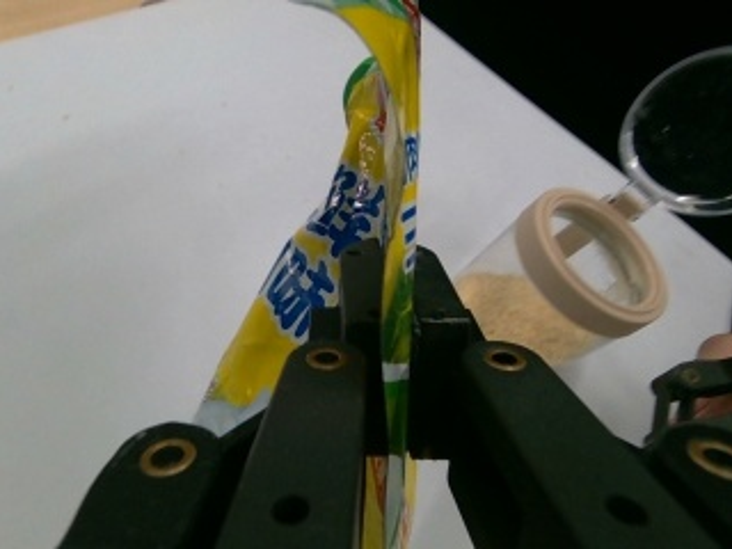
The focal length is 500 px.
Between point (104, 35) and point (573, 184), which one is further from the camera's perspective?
point (573, 184)

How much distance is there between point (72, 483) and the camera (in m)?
0.18

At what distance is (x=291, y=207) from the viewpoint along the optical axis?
304 mm

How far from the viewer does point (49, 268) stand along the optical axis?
221mm

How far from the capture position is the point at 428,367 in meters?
0.08

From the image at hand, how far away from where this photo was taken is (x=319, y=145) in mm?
346

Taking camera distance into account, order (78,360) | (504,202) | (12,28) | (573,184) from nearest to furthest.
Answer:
(78,360)
(12,28)
(504,202)
(573,184)

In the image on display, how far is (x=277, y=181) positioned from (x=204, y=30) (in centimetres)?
14.7

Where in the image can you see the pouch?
[339, 209]

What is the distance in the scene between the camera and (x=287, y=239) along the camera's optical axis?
289 millimetres

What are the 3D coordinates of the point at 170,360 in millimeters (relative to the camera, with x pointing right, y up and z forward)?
(-90, -39, 223)

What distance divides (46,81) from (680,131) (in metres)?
0.35

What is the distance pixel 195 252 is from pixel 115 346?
65mm

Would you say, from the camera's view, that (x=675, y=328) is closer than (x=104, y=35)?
No

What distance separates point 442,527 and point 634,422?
168 millimetres

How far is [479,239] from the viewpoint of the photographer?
1.194ft

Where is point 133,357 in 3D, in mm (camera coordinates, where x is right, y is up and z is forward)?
(-105, -38, 216)

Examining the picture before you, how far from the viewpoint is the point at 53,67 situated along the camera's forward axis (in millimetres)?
284
